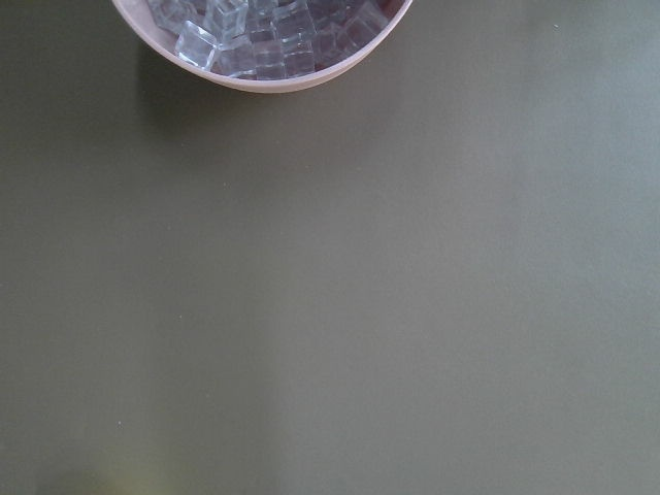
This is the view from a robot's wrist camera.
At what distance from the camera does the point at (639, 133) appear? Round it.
Relative to the camera, the point at (639, 133) sits at a depth of 37 cm.
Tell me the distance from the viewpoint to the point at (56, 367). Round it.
Looking through the camera, the point at (56, 367) is about 37 cm away.
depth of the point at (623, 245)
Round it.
The depth at the point at (623, 245) is 37 cm.
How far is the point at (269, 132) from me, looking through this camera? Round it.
In this image, the depth of the point at (269, 132) is roughly 37 cm.
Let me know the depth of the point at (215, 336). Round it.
Relative to the camera, the point at (215, 336) sits at a depth of 37 cm.
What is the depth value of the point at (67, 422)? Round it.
Looking through the camera, the point at (67, 422) is about 37 cm away.
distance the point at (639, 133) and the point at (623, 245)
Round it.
The actual distance between the point at (639, 133) and the point at (623, 245) is close to 9 cm.
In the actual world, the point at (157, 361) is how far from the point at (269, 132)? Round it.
The direct distance between the point at (157, 361) and the point at (269, 132) works out to 20 cm.
